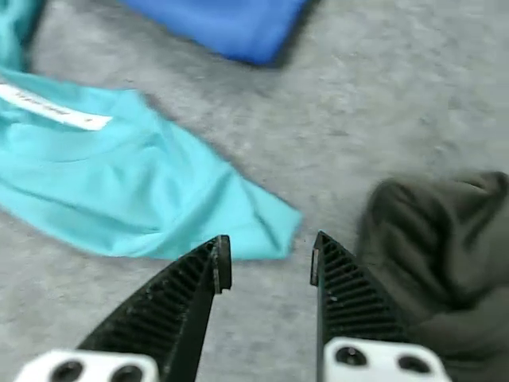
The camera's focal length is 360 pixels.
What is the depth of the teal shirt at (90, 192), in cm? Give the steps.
Real size: about 8.8 cm
Edges: (54, 237), (157, 112)
Size in the image = sqrt((157 - 54)^2 + (237 - 112)^2) = 162 px
Distance = focal length * real size / size in the image = 360 * 8.8 / 162 = 19.6 cm
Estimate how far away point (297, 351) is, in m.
0.217
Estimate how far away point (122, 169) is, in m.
0.204
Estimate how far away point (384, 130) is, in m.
0.225
